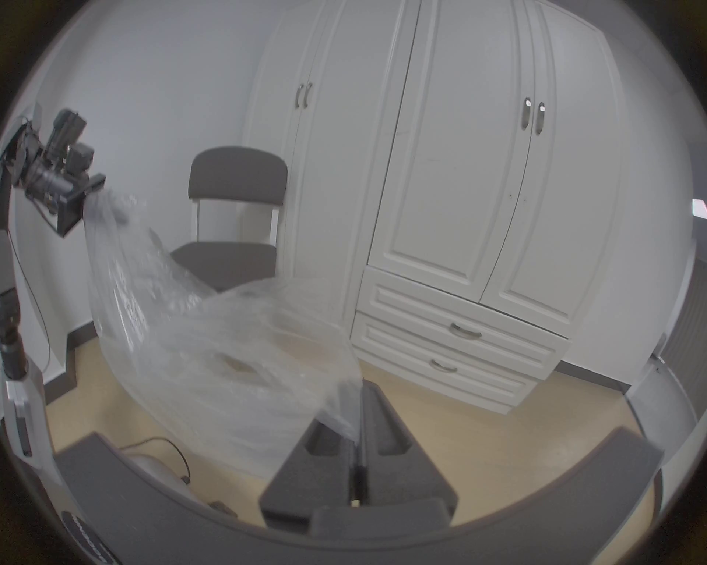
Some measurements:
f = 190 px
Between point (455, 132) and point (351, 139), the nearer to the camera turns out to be point (455, 132).
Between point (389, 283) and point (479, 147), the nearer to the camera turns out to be point (479, 147).
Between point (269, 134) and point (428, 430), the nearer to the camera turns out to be point (428, 430).
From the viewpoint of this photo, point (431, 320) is 24.4 in away.
